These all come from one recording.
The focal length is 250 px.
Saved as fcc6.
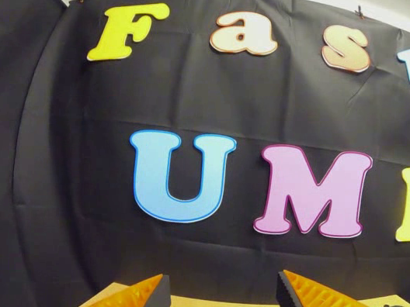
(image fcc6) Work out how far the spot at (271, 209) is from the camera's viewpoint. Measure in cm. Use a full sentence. The depth of the spot at (271, 209) is 70.7 cm.
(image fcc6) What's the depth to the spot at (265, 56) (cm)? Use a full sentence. The distance from the camera to the spot at (265, 56) is 76.5 cm.
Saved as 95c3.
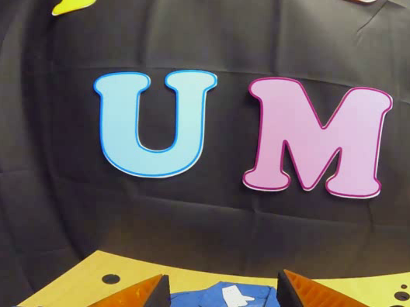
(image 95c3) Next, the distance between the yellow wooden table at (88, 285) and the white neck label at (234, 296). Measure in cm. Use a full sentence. The 3D distance between the yellow wooden table at (88, 285) and the white neck label at (234, 296) comes to 39.7 cm.
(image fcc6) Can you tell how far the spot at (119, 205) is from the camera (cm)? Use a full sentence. The spot at (119, 205) sits 78.4 cm from the camera.
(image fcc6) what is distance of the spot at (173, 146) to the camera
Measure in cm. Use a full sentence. Relative to the camera, the spot at (173, 146) sits at a depth of 77.1 cm.
